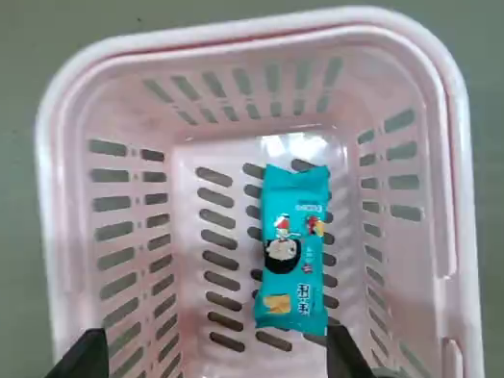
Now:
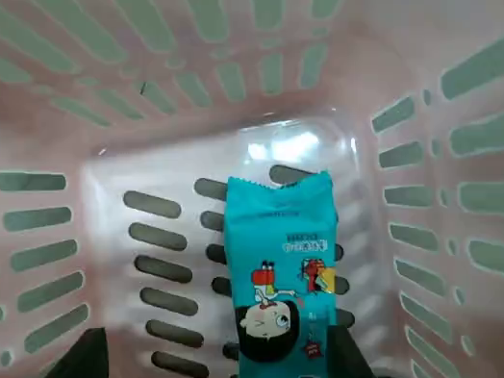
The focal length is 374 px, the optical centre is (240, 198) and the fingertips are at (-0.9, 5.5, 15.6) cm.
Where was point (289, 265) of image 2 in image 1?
[297, 218]
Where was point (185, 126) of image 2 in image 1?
[242, 128]
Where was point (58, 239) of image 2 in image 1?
[161, 191]
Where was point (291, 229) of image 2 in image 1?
[302, 197]
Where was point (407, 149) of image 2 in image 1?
[370, 156]
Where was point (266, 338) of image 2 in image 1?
[280, 260]
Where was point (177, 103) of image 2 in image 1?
[241, 116]
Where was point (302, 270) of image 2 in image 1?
[305, 222]
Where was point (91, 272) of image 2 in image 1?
[174, 215]
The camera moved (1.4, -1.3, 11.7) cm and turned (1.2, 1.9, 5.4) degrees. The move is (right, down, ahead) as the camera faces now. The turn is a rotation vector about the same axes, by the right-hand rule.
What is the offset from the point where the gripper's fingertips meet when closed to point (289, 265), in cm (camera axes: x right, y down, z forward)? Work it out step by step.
Same point in image 1: (297, 218)
Lens distortion: small
Corrected for the turn = (297, 218) rotated by (-1.2, -1.9, -5.4) degrees = (286, 221)
Shift in y = 221 - 265 = -44 px
Pixels from centre = 221 - 198 = 23 px
Depth = (focal length × move down - pixels from centre × move ahead) / shift = (374 × (-1.3) - 23 × 11.7) / (-44) = (-486.2 - 269.1) / (-44) = -755.3 / (-44) = 17.2 cm
Right of the camera = (x - centre x) × depth / focal length = (289 - 240) × 17.2 / 374 = 2.3 cm
Down from the camera = (y - centre y) × depth / focal length = (265 - 198) × 17.2 / 374 = 3.1 cm
Offset = (right, down, depth) - fingertips = (2.3, 3.1, 17.2) - (-0.9, 5.5, 15.6) = (3.2, -2.4, 1.6) cm
Between the fingers? no
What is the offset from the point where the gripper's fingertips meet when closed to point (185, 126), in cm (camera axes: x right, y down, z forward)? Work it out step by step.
Same point in image 1: (242, 128)
Lens distortion: small
Corrected for the turn = (242, 128) rotated by (-1.2, -1.9, -5.4) degrees = (223, 137)
Shift in x = 223 - 185 = 38 px
Pixels from centre = 223 - 240 = -17 px
Depth = (focal length × move right - pixels from centre × move ahead) / shift = (374 × 1.4 - (-17) × 11.7) / 38 = (523.6 - (-198.9)) / 38 = 722.5 / 38 = 19.0 cm
Right of the camera = (x - centre x) × depth / focal length = (185 - 240) × 19.0 / 374 = -2.8 cm
Down from the camera = (y - centre y) × depth / focal length = (126 - 198) × 19.0 / 374 = -3.7 cm
Offset = (right, down, depth) - fingertips = (-2.8, -3.7, 19.0) - (-0.9, 5.5, 15.6) = (-1.9, -9.2, 3.4) cm
Between the fingers? no
